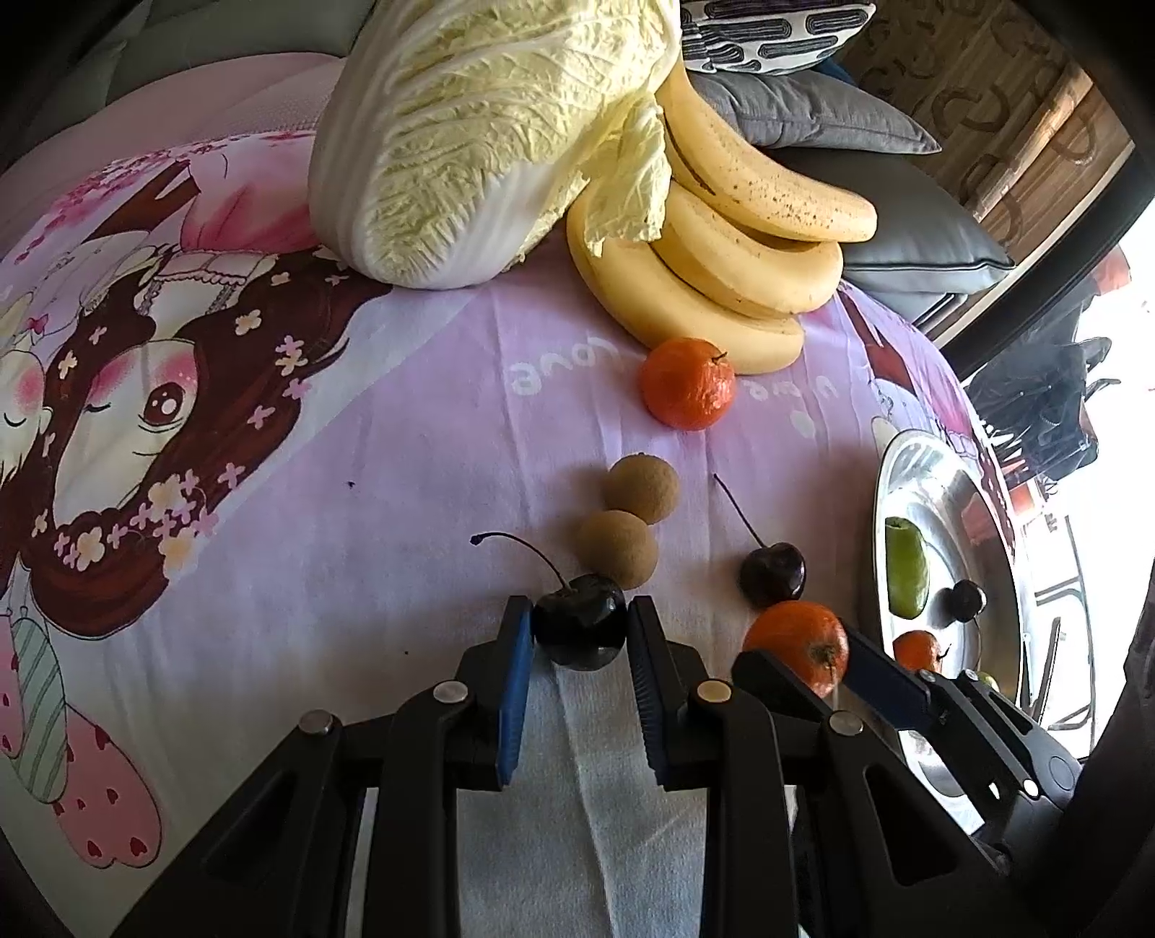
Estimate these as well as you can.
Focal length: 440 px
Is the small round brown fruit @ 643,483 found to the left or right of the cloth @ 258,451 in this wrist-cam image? right
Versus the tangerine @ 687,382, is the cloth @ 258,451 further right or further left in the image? left
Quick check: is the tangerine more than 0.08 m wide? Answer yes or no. no
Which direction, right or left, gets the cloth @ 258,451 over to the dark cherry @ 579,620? right
